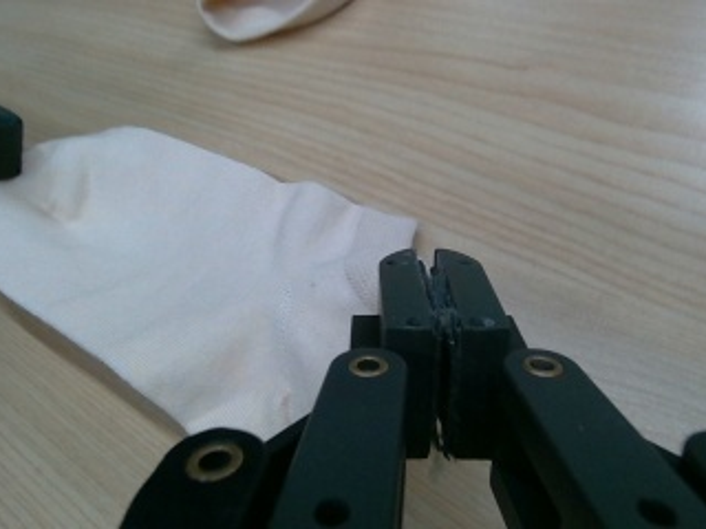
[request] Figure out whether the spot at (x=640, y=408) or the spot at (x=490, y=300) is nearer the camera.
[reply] the spot at (x=490, y=300)
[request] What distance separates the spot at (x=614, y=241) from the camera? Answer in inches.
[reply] 5.4 inches
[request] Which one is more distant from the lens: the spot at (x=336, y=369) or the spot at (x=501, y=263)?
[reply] the spot at (x=501, y=263)
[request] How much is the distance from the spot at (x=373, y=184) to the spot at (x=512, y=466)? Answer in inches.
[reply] 4.7 inches
